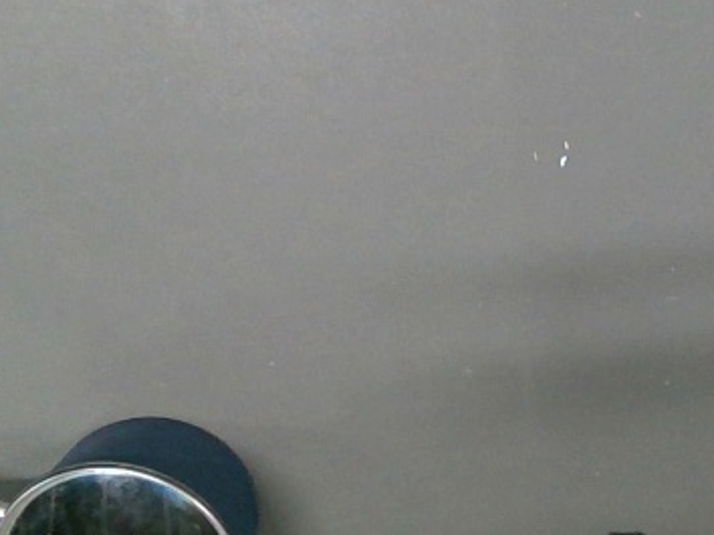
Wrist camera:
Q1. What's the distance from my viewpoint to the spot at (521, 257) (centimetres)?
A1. around 54.3 centimetres

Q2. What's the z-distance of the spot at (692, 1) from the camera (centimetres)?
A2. around 48.9 centimetres

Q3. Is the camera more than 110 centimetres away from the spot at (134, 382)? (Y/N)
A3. N

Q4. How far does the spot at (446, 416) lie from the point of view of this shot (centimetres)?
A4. around 57.9 centimetres

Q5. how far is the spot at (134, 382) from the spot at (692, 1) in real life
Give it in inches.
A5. around 18.6 inches

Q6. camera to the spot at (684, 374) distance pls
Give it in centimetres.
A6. around 55.2 centimetres

